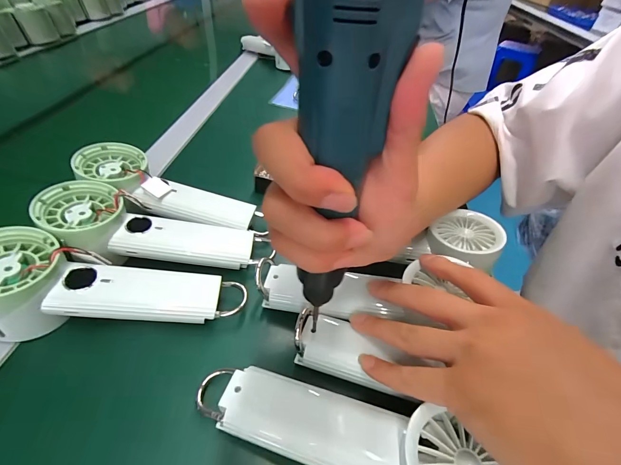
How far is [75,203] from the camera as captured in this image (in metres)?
0.276

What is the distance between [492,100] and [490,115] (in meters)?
0.021

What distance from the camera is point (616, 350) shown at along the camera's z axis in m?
0.219

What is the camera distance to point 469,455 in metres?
0.162

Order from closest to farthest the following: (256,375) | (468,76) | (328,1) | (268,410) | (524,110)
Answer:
(328,1), (268,410), (256,375), (524,110), (468,76)

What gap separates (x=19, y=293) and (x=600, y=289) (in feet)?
1.397

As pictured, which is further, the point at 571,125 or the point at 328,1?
the point at 571,125

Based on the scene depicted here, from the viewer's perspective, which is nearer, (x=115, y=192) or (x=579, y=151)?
(x=579, y=151)

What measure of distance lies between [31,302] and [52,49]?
76.1cm

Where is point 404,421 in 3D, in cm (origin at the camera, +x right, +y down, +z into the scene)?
(5.6, 11.3, 18.8)

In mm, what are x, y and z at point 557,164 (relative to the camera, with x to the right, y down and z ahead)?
(201, -56, 256)

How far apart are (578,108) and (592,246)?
0.110 metres

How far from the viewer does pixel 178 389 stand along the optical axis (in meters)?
0.496

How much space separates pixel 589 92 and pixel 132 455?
615 millimetres

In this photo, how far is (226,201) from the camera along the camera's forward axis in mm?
339

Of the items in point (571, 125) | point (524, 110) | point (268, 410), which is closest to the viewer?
point (268, 410)

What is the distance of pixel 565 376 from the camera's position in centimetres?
13.2

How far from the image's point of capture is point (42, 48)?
26.36 inches

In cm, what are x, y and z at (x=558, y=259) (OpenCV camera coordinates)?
(22.7, 2.5, 28.7)

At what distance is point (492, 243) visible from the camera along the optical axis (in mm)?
278

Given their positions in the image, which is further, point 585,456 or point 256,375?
point 256,375

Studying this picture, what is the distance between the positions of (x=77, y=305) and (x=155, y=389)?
1.051 feet

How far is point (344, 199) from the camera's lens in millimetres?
136
